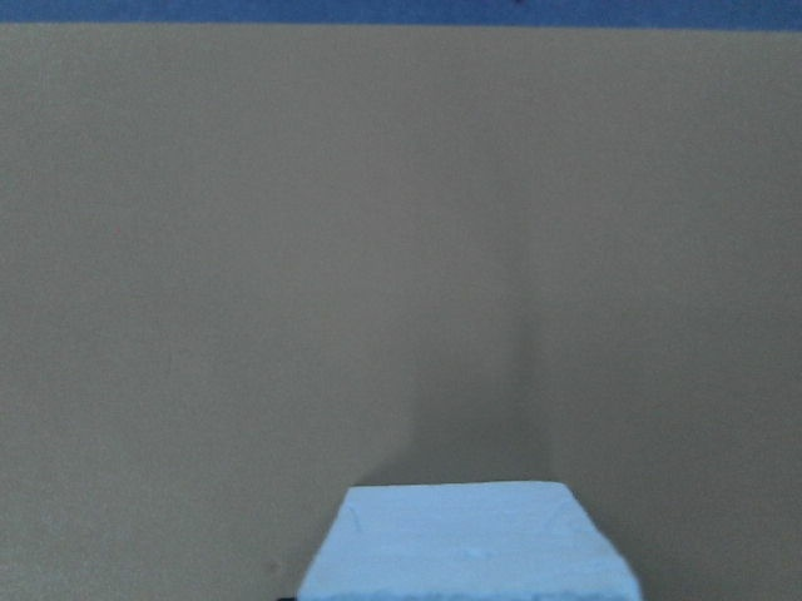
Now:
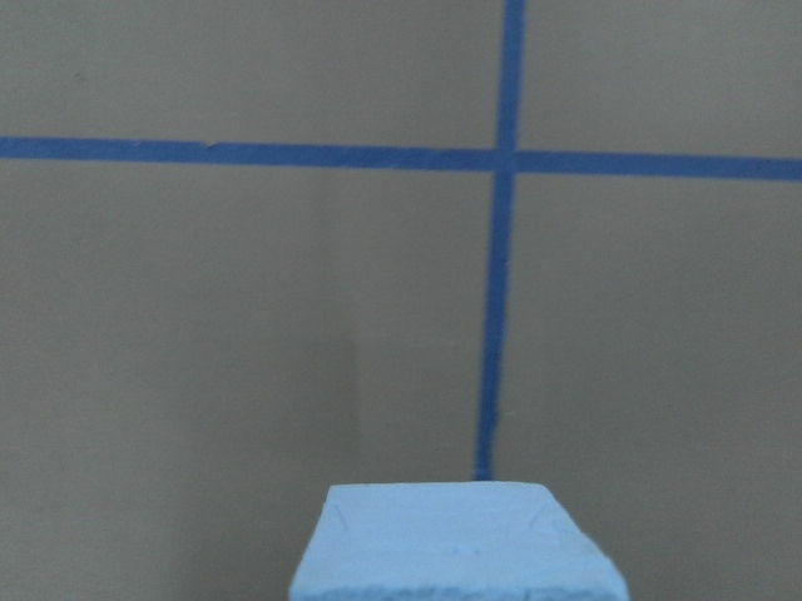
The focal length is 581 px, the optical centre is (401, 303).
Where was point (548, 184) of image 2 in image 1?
out of view
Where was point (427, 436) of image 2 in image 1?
out of view
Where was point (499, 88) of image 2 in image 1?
out of view
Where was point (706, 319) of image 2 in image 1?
out of view
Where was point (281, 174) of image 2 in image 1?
out of view
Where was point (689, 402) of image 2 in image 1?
out of view
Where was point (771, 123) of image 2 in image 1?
out of view
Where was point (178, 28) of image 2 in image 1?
out of view
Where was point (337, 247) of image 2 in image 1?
out of view
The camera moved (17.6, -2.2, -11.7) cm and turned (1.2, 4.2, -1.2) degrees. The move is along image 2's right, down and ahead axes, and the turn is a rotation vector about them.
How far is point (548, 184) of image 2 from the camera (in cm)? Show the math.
In image 1: out of view, so can't triangulate
Depth by eye ≈ 28.3 cm
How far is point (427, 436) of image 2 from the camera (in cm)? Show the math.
In image 1: out of view, so can't triangulate
Depth by eye ≈ 28.3 cm
